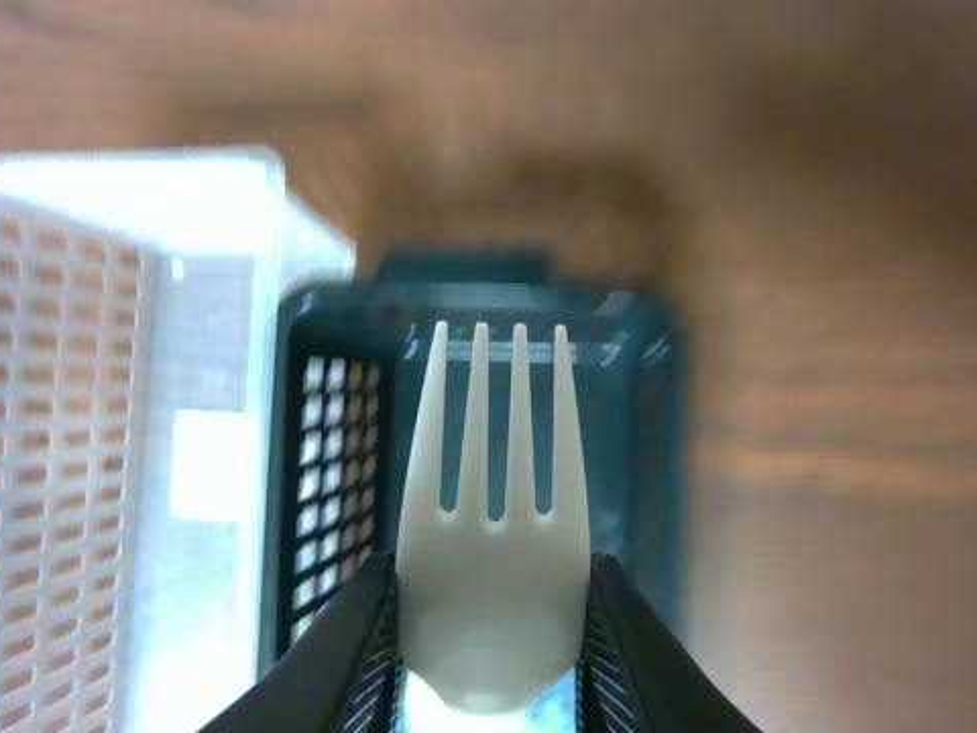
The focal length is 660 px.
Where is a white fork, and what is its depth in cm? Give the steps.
Location: (489, 573)
Opposite edges: (401, 518), (587, 518)
Size in pixels = 587 - 401 = 186 px
Actual size ~ 2.5 cm
Depth = focal length * actual size / size in pixels = 660 * 2.5 / 186 = 8.9 cm
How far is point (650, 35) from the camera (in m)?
0.274
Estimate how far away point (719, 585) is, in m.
0.261
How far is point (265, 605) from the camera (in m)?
0.202
